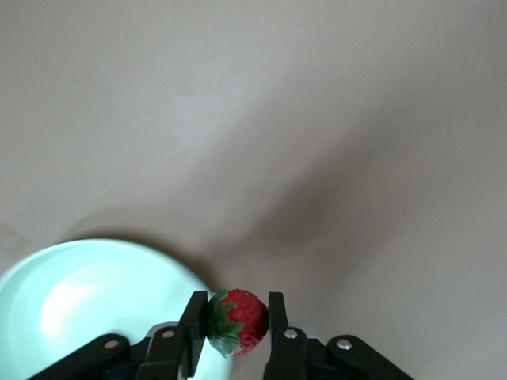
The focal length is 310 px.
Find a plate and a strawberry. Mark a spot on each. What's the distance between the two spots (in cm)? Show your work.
Plate: at (80, 290), depth ≈ 25.3 cm
Strawberry: at (238, 317), depth ≈ 14.9 cm
Difference across the image ≈ 13.9 cm
Depth difference = 25.3 - 14.9 = 10.4 cm
Distance = √(difference across the image² + depth difference²) = √(13.9² + 10.4²) = 17.4 cm
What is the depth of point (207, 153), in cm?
23.7
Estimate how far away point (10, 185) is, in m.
0.240
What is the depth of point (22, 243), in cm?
25.2
